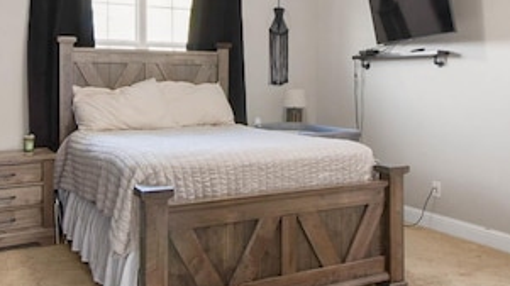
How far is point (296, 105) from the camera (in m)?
5.05
